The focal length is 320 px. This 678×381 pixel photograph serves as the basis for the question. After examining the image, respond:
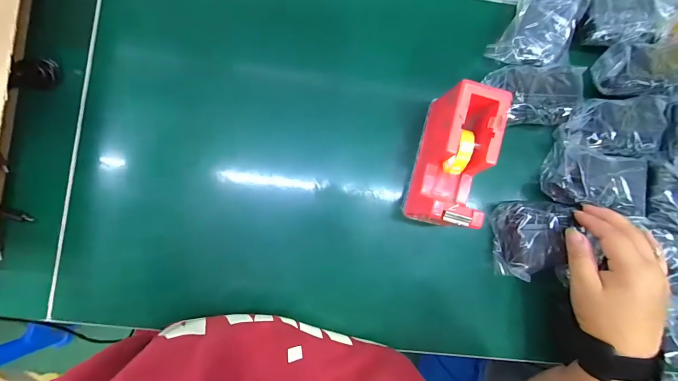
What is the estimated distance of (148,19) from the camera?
0.379m

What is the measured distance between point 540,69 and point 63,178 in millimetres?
507

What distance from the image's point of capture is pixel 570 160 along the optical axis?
1.076ft

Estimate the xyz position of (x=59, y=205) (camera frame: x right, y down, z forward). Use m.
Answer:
(-0.284, 0.015, 0.321)

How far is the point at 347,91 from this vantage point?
0.423m

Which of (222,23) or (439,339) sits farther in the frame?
(222,23)

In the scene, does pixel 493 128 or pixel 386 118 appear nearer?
pixel 493 128

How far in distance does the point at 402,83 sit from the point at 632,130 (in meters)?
0.246

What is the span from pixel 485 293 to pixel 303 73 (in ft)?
1.181

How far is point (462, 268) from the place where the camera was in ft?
1.164

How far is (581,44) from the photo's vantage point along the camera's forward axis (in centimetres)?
35.7

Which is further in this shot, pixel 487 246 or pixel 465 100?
pixel 487 246

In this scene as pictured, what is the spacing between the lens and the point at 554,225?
0.320 metres

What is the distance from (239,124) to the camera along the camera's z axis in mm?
452

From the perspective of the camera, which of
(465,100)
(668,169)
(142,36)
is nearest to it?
(465,100)

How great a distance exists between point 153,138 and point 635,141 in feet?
1.843

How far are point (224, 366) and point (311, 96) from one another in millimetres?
342

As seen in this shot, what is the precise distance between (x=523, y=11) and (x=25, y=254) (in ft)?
1.875

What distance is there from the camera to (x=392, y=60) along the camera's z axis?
387 millimetres

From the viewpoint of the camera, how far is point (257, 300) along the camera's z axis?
0.371m

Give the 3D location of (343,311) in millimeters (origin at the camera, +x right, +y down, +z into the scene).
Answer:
(5, 136, 360)

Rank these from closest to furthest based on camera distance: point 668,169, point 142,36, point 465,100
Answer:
point 465,100 → point 668,169 → point 142,36

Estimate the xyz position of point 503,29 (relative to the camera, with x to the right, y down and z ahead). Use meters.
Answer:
(0.186, -0.183, 0.359)
